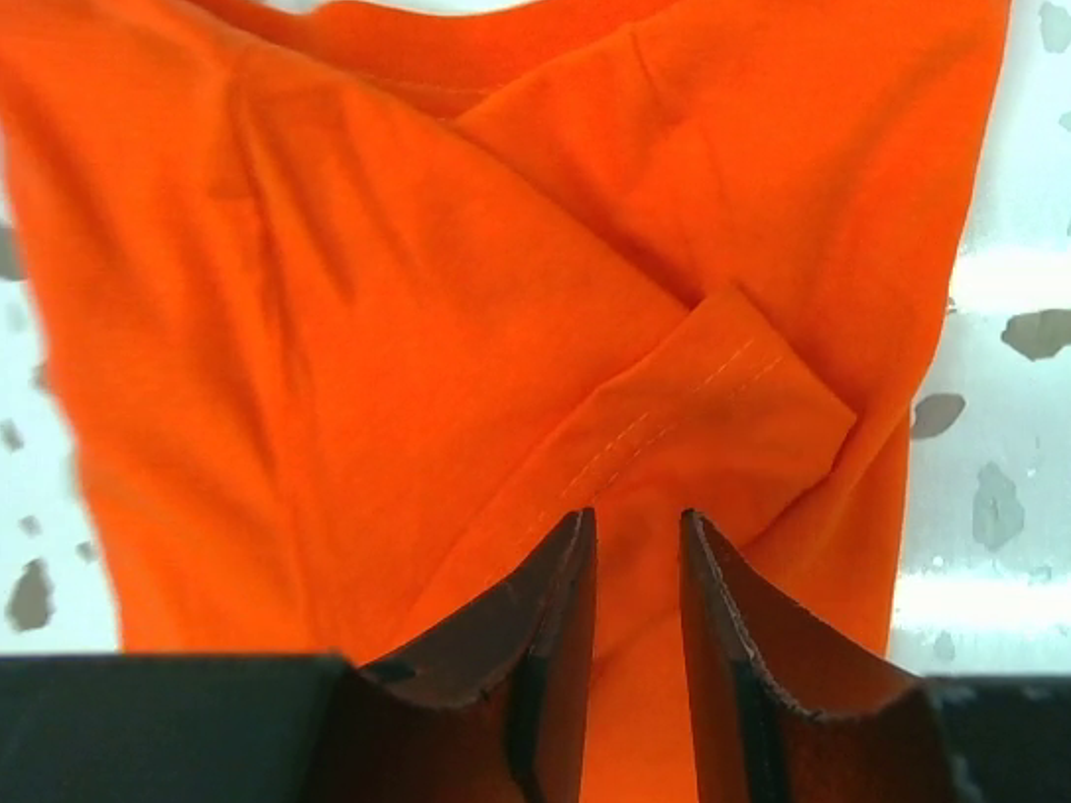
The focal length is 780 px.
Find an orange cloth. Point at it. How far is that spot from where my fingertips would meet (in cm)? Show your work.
Where the fingertips would meet: pixel (634, 530), depth ≈ 14.9 cm
Orange cloth: pixel (400, 288), depth ≈ 17.7 cm
Forward = object depth − fingertip depth = 17.7 − 14.9 = 2.8 cm
Right of the fingertips ≈ -5.4 cm
Down from the fingertips ≈ -5.2 cm
Straight-line distance = √(forward² + right² + down²) = √(2.8² + (-5.4)² + (-5.2)²) = 8.0 cm
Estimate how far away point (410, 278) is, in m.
0.175
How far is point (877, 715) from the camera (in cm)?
4.1
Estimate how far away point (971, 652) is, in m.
0.182
